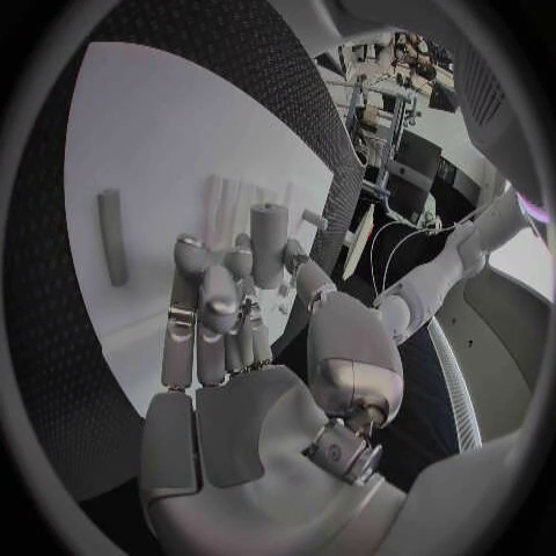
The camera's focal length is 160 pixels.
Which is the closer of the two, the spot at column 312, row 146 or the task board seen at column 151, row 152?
It's the task board seen at column 151, row 152.
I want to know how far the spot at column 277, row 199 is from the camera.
The depth is 19.4 cm.
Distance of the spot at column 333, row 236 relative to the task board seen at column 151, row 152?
Around 52.9 cm.
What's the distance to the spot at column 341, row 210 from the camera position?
About 46.5 cm from the camera.
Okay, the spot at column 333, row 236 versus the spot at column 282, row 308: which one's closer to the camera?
The spot at column 282, row 308 is closest.
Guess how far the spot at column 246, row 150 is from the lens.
It's roughly 12.9 cm from the lens.
